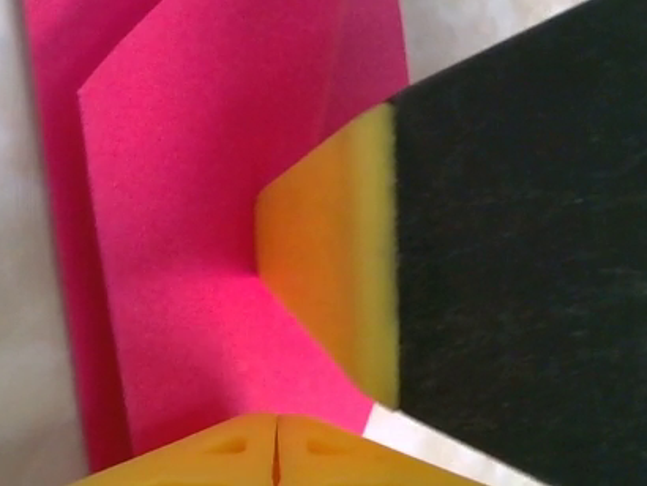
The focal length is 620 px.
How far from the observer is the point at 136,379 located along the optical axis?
0.095m

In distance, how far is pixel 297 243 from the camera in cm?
8.5

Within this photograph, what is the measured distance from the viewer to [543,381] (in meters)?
0.058

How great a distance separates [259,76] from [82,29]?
1.37 inches

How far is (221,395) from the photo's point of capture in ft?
0.354

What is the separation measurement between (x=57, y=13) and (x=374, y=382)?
0.066 metres

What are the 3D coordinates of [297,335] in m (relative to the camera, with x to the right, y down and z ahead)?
(-0.005, 0.018, 0.123)

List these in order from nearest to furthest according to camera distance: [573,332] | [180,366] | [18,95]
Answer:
[573,332] < [18,95] < [180,366]

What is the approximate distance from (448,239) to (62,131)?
0.058 meters

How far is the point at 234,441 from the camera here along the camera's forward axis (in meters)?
0.082

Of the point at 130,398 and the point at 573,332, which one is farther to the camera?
the point at 130,398

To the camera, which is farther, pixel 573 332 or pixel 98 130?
pixel 98 130

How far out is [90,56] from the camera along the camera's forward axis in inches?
3.43

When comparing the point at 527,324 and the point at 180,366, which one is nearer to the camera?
the point at 527,324

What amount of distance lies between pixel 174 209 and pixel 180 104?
1.7 cm

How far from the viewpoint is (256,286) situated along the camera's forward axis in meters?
0.114

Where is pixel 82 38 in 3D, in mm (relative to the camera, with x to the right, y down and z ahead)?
(-35, -30, 86)

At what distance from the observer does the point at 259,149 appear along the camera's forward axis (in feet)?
0.370

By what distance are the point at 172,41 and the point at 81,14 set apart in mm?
15

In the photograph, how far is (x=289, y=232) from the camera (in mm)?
89

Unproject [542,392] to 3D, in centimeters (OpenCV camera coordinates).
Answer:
(2.0, 1.3, 5.8)

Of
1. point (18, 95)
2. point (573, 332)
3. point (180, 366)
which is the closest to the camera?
point (573, 332)

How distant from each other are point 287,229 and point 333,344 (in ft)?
0.074
